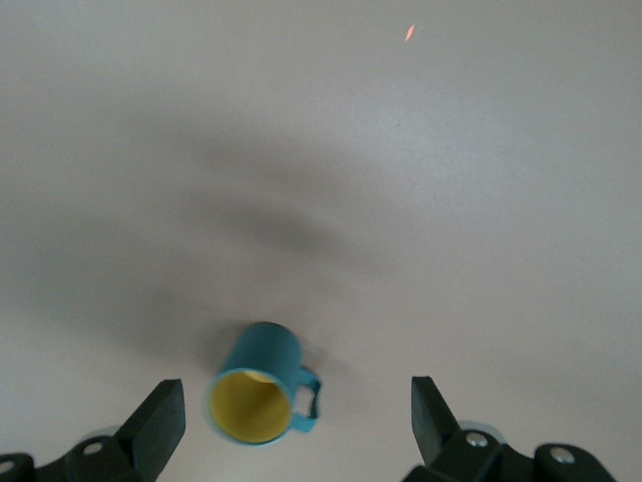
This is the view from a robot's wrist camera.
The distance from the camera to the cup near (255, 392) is 0.42 metres.
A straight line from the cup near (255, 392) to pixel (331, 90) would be 0.32 metres long.
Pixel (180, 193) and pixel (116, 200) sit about 0.07 metres from each other.
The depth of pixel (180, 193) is 0.40 metres.
